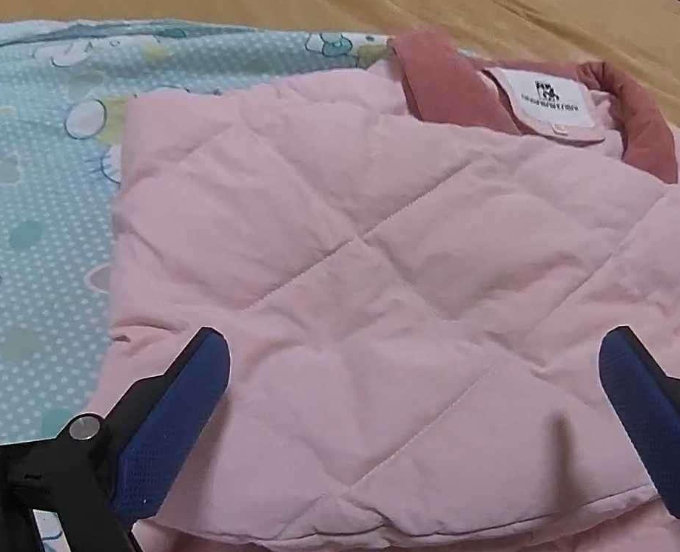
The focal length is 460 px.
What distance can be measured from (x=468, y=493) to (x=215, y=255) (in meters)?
0.109

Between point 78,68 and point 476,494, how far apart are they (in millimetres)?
350

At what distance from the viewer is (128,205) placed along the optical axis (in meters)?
0.163

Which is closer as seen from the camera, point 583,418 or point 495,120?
point 583,418

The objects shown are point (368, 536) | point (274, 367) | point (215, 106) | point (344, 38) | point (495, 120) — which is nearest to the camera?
point (368, 536)

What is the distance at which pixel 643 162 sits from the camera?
0.259 m

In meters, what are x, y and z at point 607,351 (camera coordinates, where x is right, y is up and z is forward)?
(0.064, -0.021, 0.097)

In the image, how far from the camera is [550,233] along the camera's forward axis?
0.167 m

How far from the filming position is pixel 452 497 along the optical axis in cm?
11.3

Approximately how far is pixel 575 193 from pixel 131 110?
213mm

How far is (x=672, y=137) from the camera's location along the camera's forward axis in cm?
27.5

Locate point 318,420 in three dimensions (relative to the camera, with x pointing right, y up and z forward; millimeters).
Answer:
(-7, -41, 125)

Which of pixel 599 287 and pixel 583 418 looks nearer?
pixel 583 418

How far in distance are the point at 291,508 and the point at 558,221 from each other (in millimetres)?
147

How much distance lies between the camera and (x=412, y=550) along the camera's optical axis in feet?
0.408

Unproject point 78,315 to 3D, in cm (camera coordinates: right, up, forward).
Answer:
(-12.7, -2.3, 19.4)

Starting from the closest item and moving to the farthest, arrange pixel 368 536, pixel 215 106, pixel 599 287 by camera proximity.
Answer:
pixel 368 536, pixel 599 287, pixel 215 106

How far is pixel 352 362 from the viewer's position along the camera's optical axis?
0.452 ft

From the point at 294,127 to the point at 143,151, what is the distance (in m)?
0.067

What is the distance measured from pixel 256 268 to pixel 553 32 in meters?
0.475

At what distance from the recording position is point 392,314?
15.0 cm

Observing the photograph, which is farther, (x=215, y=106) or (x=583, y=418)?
(x=215, y=106)

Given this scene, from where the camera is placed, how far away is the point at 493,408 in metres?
0.127
